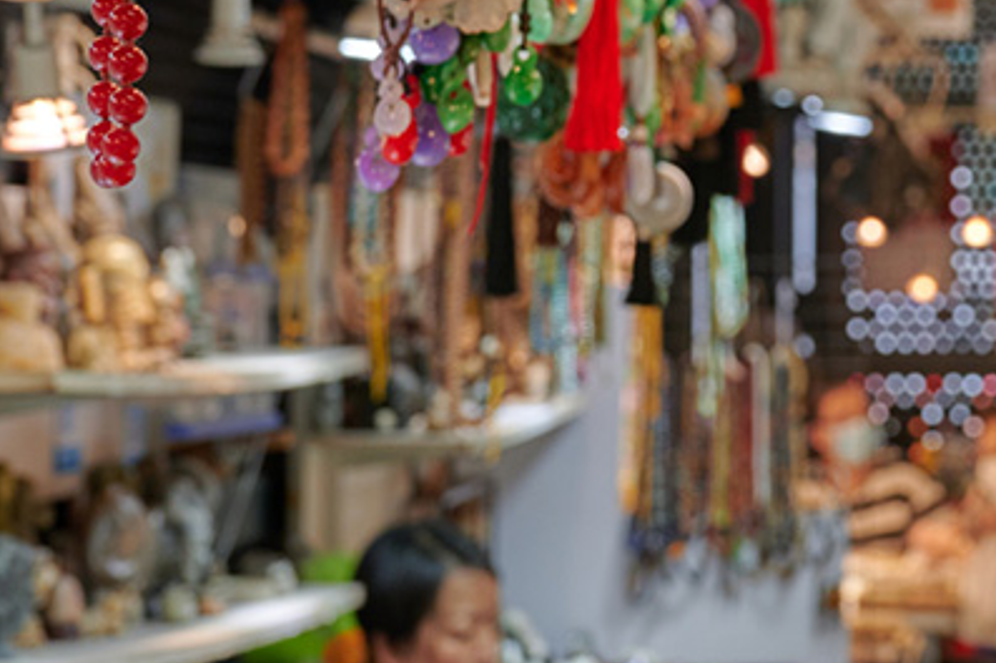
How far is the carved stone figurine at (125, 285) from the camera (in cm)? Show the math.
Edges: (88, 175), (78, 367)
True size ~ 26.8 cm
Size in the image = sqrt((88 - 78)**2 + (367 - 175)**2) = 192 px
Focal length ~ 2400 px
Depth = focal length * true size / size in the image = 2400 * 26.8 / 192 = 335.0 cm
